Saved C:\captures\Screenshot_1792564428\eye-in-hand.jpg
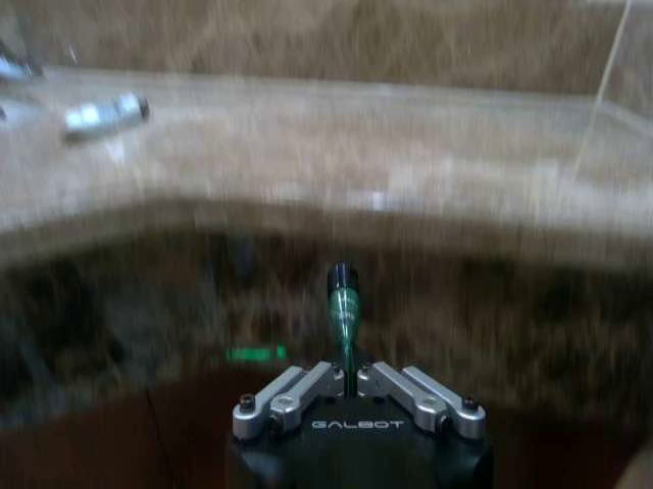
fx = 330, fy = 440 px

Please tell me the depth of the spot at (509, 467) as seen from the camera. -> 50.5 cm.
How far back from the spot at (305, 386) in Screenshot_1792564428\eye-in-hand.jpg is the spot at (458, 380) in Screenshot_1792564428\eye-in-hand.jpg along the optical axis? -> 20.4 cm more distance.
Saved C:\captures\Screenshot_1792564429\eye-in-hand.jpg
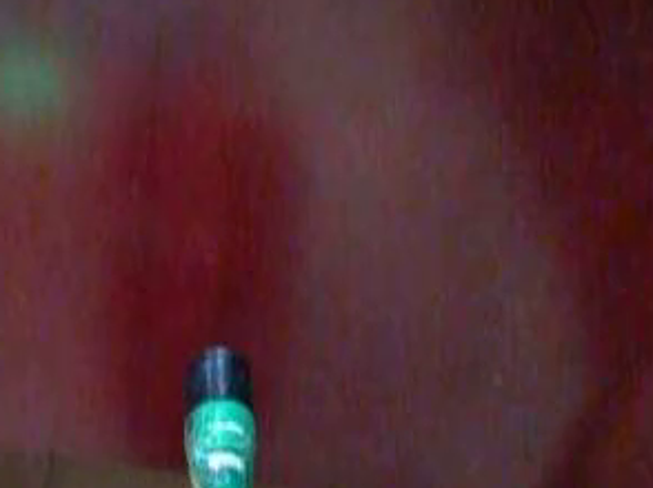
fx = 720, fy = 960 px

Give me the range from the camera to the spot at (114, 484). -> Somewhere near 82.8 cm.
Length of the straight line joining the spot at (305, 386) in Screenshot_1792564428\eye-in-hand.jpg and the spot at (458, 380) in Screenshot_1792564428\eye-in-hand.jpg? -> About 25.7 cm apart.
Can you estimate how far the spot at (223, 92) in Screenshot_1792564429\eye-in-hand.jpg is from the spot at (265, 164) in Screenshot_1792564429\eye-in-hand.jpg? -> Around 5.0 cm, point to point.
